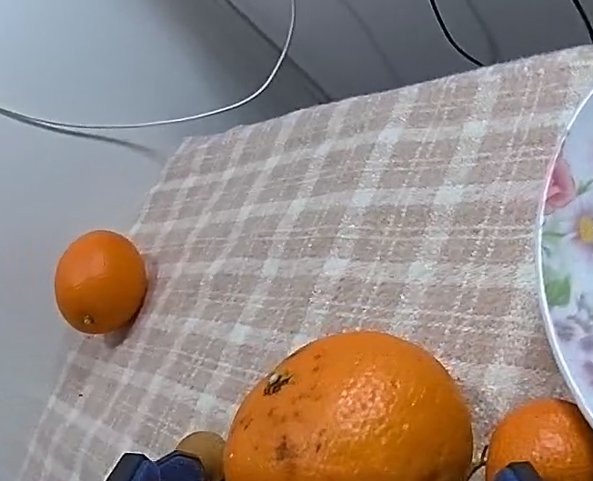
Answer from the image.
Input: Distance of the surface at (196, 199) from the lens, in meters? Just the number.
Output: 0.400
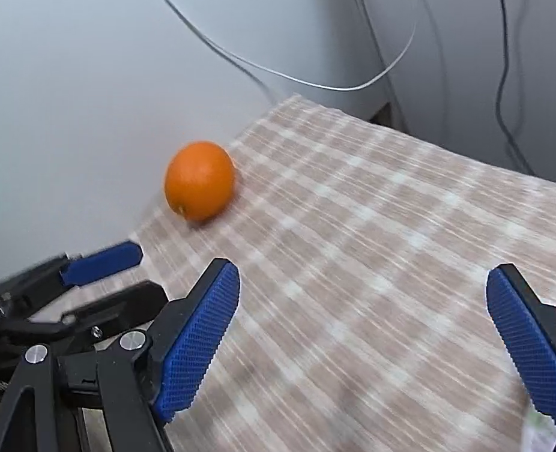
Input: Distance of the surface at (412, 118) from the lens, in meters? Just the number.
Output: 0.533
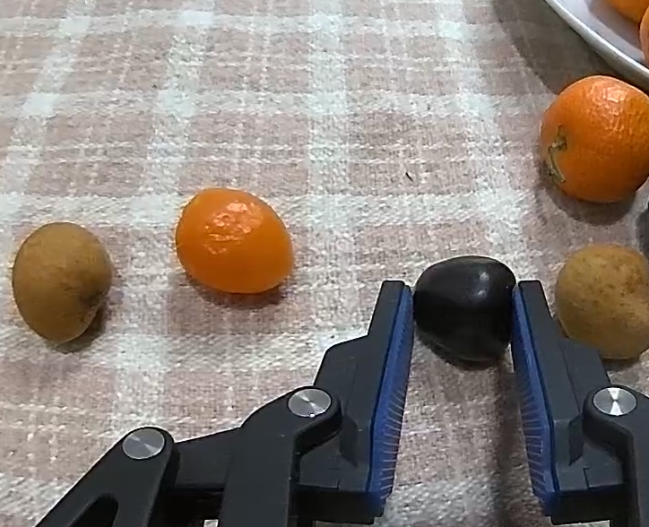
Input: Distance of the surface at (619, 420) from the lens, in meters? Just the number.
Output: 0.071
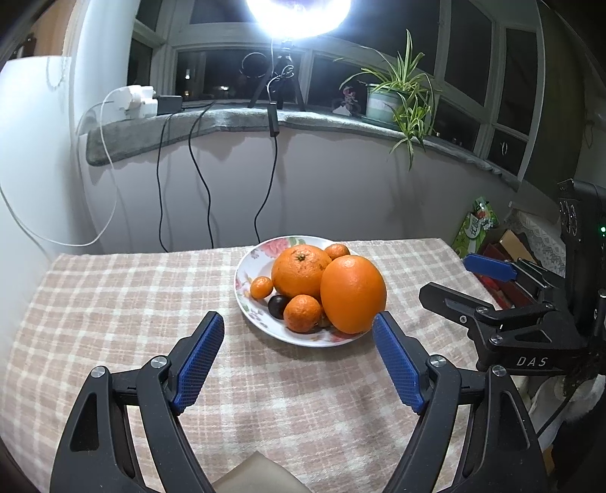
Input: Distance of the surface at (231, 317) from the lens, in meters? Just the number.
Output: 0.251
